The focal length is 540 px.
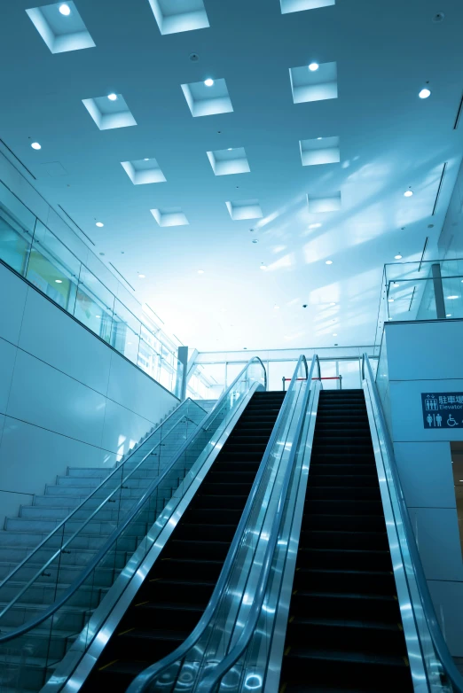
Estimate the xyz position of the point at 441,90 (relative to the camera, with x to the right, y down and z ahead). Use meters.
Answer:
(3.47, -4.24, 8.97)

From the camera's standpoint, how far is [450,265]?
939cm

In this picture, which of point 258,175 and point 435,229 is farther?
point 435,229

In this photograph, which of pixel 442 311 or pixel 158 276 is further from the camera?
pixel 158 276

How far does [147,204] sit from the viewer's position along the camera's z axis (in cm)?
1244

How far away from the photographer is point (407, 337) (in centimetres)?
864

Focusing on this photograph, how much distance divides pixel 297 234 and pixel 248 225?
139 centimetres

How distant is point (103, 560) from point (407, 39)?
810cm

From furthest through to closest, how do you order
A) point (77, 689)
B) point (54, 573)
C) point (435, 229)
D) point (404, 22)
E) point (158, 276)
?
point (158, 276)
point (435, 229)
point (404, 22)
point (54, 573)
point (77, 689)

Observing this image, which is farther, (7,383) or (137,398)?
(137,398)

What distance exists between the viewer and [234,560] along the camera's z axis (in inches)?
179

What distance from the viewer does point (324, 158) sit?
35.5ft

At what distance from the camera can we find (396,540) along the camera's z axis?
5.41 m

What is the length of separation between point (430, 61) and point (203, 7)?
3.57 meters

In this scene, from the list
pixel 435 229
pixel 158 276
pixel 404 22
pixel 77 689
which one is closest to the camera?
pixel 77 689

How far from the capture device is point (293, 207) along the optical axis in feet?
41.4

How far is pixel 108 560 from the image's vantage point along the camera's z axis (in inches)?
203

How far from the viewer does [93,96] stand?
9234 millimetres

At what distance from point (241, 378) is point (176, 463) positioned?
17.4ft

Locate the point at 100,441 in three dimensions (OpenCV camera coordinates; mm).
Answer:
(-2623, 1912, 10859)

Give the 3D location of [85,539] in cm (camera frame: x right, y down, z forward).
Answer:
(-143, 189, 532)

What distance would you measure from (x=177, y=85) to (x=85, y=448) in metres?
6.64

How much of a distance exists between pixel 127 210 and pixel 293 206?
3.87m
